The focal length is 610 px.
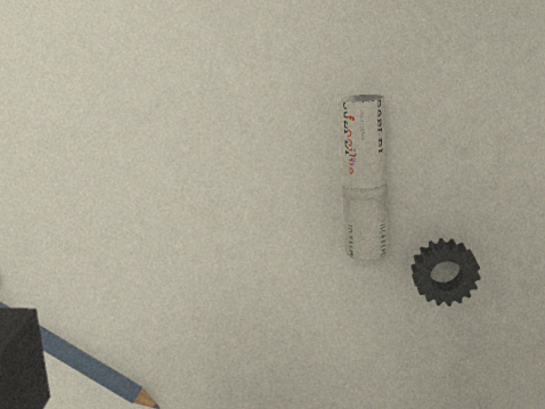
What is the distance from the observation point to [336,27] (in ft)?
0.783

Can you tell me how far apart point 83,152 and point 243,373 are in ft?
0.412

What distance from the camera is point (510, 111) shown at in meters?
0.242

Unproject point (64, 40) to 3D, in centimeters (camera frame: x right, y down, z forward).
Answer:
(-8.5, -6.7, 25.1)

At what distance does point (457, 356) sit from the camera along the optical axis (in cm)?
27.9

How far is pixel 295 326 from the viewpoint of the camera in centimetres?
28.2

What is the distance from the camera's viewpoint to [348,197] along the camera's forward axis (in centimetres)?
24.4

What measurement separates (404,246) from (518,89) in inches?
3.14

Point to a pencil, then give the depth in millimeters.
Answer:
(54,344), 288 millimeters

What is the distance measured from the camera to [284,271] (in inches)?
10.79

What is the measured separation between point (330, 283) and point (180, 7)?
133mm

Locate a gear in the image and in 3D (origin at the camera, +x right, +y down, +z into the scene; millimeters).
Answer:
(452, 286), at (77, 35, 262)

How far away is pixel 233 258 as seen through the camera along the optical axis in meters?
0.274

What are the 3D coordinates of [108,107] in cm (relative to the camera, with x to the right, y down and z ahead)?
(-6.9, -4.1, 25.8)

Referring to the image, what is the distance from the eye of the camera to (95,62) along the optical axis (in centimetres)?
25.3
